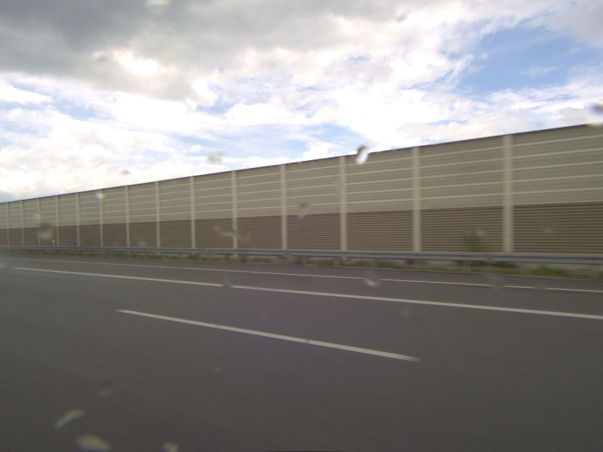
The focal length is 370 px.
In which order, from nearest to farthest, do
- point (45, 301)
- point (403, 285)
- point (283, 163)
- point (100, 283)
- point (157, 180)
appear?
point (45, 301)
point (403, 285)
point (100, 283)
point (283, 163)
point (157, 180)

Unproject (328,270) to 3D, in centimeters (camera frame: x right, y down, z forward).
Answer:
(117, 186, 1603)

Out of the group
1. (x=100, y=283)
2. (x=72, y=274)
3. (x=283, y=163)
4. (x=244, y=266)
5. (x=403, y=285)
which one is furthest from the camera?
(x=283, y=163)

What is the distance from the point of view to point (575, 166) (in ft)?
49.3

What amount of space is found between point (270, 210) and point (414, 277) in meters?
12.1

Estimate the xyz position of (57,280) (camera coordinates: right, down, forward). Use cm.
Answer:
(-846, 182, 1286)

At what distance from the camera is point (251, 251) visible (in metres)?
21.4

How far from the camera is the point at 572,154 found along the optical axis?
1508cm

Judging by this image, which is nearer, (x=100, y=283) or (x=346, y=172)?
(x=100, y=283)

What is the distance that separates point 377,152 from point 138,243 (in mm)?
21203

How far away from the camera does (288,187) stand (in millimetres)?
22581

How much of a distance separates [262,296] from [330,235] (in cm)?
1204

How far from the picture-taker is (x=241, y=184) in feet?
80.7

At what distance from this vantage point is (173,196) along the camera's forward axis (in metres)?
28.3

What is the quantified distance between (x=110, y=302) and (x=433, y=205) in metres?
14.6

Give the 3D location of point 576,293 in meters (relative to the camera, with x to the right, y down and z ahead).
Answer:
(6.96, 1.64, 9.27)

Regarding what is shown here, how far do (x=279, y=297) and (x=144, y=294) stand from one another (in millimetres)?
3620

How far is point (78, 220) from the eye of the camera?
35.9 metres

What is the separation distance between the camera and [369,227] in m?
19.6

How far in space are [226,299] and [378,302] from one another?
11.8 feet

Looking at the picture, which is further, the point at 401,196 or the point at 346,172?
the point at 346,172

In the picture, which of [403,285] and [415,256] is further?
[415,256]

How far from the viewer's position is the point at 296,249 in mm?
19504
